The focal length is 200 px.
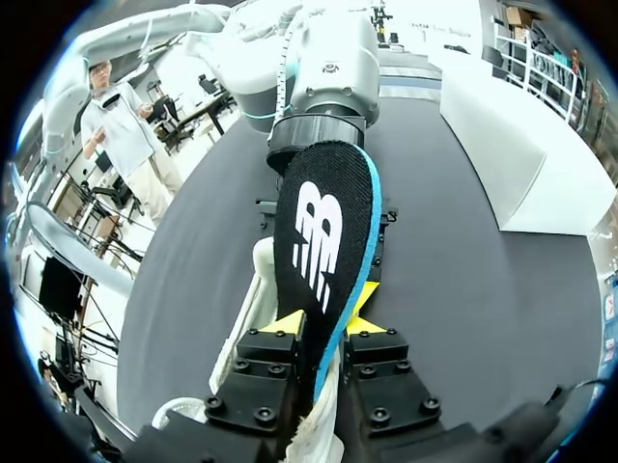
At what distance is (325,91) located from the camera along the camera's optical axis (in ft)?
0.492

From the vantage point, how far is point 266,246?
121mm

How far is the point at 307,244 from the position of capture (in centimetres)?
10.1

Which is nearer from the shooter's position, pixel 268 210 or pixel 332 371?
pixel 332 371

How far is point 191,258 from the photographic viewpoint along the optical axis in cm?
29.0

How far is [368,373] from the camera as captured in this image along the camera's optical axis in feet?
0.198

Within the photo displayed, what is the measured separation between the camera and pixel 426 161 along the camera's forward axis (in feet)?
0.976

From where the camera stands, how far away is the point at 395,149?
327mm

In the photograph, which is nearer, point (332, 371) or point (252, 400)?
point (252, 400)

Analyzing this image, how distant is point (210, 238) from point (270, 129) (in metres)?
0.207

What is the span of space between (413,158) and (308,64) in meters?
0.234

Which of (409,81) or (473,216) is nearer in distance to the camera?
(473,216)

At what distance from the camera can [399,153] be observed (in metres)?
0.319

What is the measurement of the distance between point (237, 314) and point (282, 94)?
26.4 centimetres

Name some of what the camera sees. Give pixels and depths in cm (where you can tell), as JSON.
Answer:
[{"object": "insole", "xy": [323, 231], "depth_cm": 9.3}, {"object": "shoebox wall", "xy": [511, 145]}]

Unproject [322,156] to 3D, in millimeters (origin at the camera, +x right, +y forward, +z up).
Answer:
(-1, 91, 38)

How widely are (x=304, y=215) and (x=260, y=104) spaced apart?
226mm

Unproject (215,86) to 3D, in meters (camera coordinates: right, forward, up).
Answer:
(-2.380, 3.074, 3.343)
